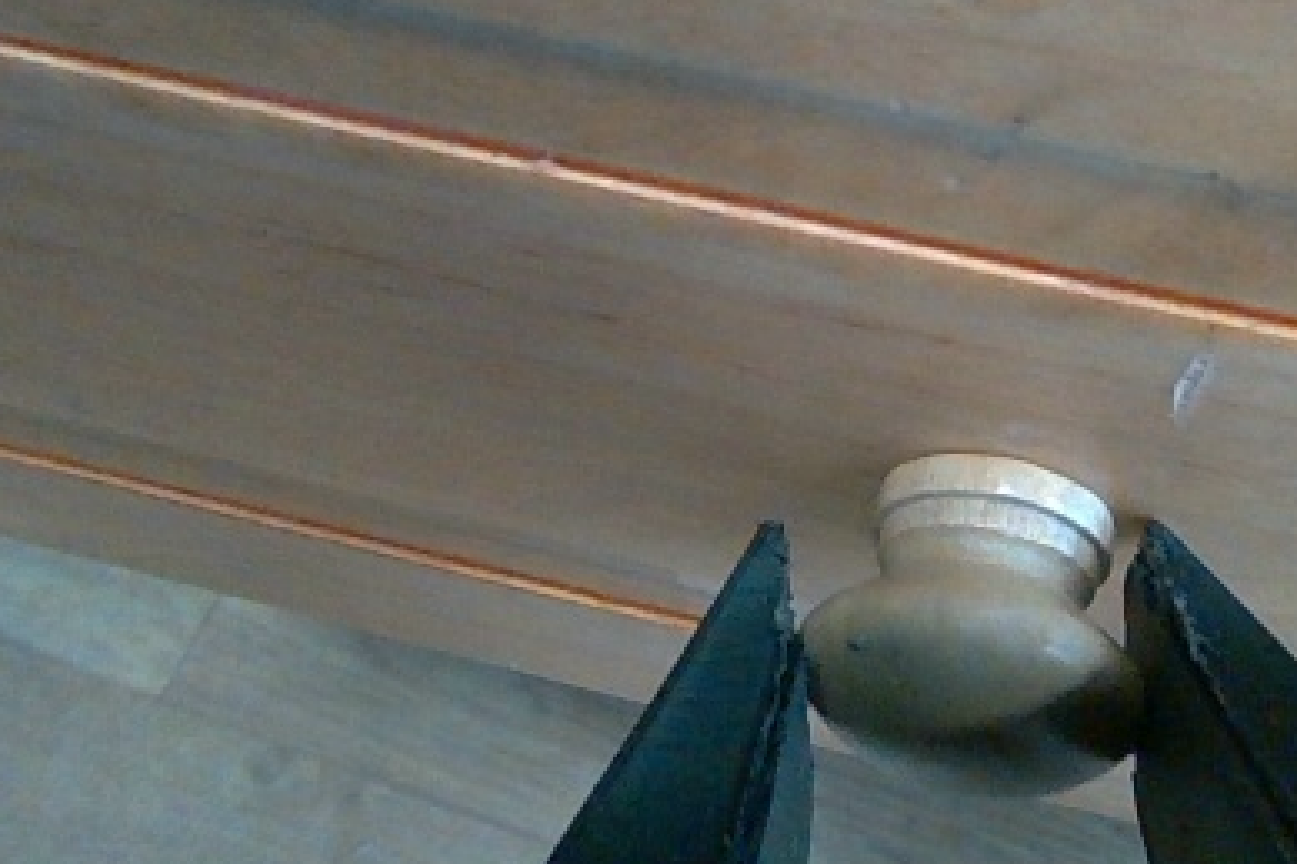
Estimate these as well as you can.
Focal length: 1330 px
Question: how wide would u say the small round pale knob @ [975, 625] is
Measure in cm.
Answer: 1.8 centimeters

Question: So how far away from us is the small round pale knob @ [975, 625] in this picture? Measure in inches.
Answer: 3.3 inches

